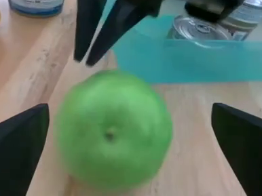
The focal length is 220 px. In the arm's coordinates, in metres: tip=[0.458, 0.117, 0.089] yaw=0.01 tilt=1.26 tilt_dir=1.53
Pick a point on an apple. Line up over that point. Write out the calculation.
Apple: pixel (113, 129)
Going straight down, the gripper lands at: (123, 133)
Error right in the image ≈ -0.006 m
Error up in the image ≈ 0.002 m
Image right, in the arm's axes = (cos(yaw), sin(yaw)) = (cos(0.01), sin(0.01)) = (1.000, 0.010)
Image up, in the arm's axes = (-sin(yaw), cos(yaw)) = (-0.010, 1.000)
Move = error right × image right + error up × image up = -0.006 × (1.000, 0.010) + 0.002 × (-0.010, 1.000) = (-0.006, 0.002) m
New position = tip + move = (0.458, 0.117) + (-0.006, 0.002) = (0.452, 0.119) m
Length of the move = √((-0.006)² + 0.002²) = 0.006 m
Lined up before the move (within 0.02 m)? 0.006 < 0.02, so yes
